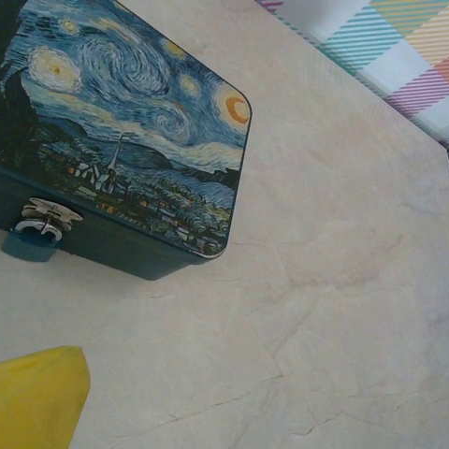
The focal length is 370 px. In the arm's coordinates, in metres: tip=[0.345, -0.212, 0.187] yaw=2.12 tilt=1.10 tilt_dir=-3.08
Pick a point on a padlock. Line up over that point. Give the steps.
Padlock: pixel (30, 241)
Going straight down, the gripper lands at: (66, 386)
Error right in the image ≈ -0.040 m
Error up in the image ≈ 0.067 m
Image right, in the arm's axes = (cos(yaw), sin(yaw)) = (cos(2.12), sin(2.12)) = (-0.522, 0.853)
Image up, in the arm's axes = (-sin(yaw), cos(yaw)) = (-0.853, -0.522)
Move = error right * image right + error up * image up = -0.040 * (-0.522, 0.853) + 0.067 * (-0.853, -0.522) = (-0.036, -0.069) m
Goal = tip + move = (0.345, -0.212) + (-0.036, -0.069) = (0.309, -0.281) m
Distance to move = sqrt((-0.036)^2 + (-0.069)^2) = 0.078 m
Lined up before moving (within 0.02 m)? 0.078 >= 0.02, so no
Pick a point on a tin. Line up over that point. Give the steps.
Tin: pixel (133, 122)
Going straight down, the gripper lands at: (66, 386)
Error right in the image ≈ -0.017 m (as if seen from straight overhead; perspective puts the point's pixel right of the landing spot)
Error up in the image ≈ 0.127 m
Image right, in the arm's axes = (cos(yaw), sin(yaw)) = (cos(2.12), sin(2.12)) = (-0.522, 0.853)
Image up, in the arm's axes = (-sin(yaw), cos(yaw)) = (-0.853, -0.522)
Move = error right * image right + error up * image up = -0.017 * (-0.522, 0.853) + 0.127 * (-0.853, -0.522) = (-0.099, -0.081) m
Goal = tip + move = (0.345, -0.212) + (-0.099, -0.081) = (0.246, -0.293) m
Distance to move = sqrt((-0.099)^2 + (-0.081)^2) = 0.128 m
Lined up before moving (within 0.02 m)? 0.128 >= 0.02, so no
